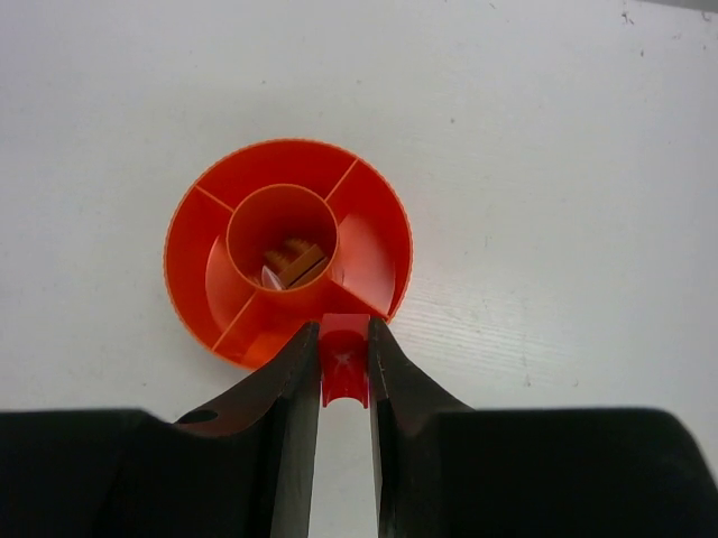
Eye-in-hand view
Prompt: Which has the lower depth value, the point at column 466, row 512 or the point at column 465, row 378?
Response: the point at column 466, row 512

Prompt: Work out how far the point at column 625, row 170 is from the camera's viewpoint.
Response: about 388 mm

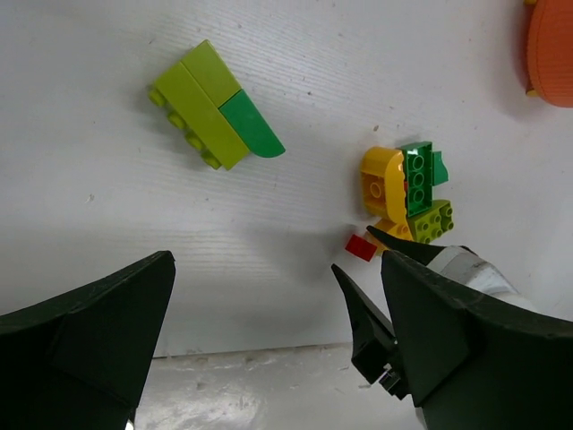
Prompt: Which has the lower depth value, the point at column 102, row 319 or the point at column 198, row 227?
Response: the point at column 102, row 319

Prompt: Work out how far the point at column 502, row 206 is from the camera's viewpoint.
Response: about 409 mm

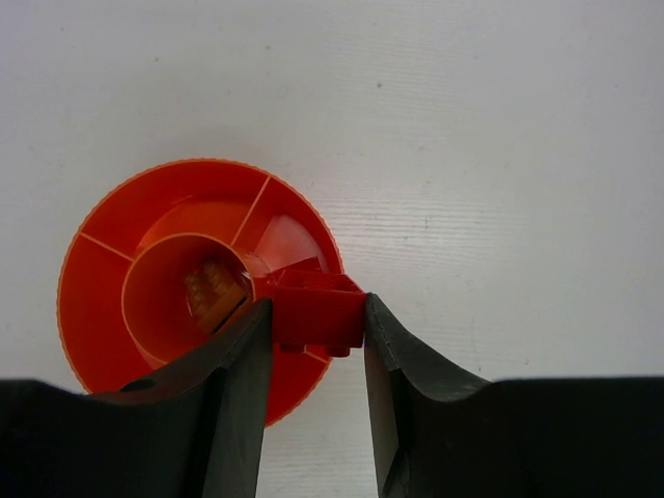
Prompt: Work out how far the point at column 642, row 86 is from the camera's viewpoint.
Response: about 337 mm

